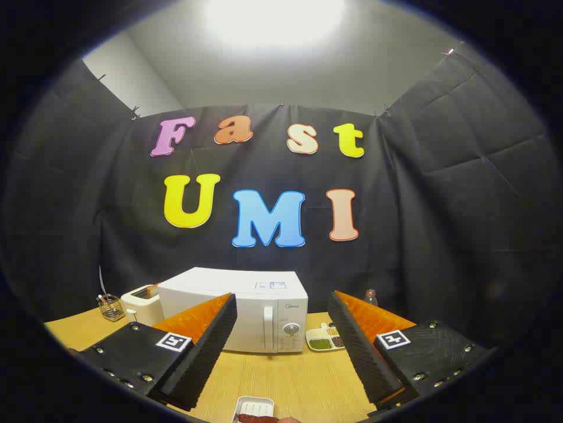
Operator: I want the one farther from the camera, the shut microwave at (250,314) or point (343,178).
Robot: point (343,178)
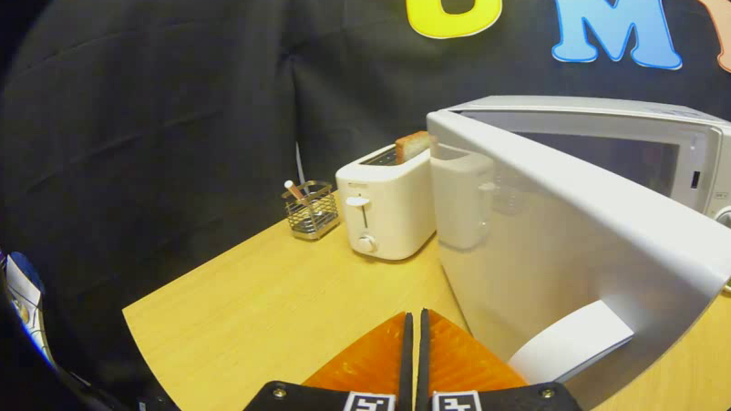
Operator: I want the one farther from the camera, the wooden table at (267,313) or point (343,267).
Robot: point (343,267)
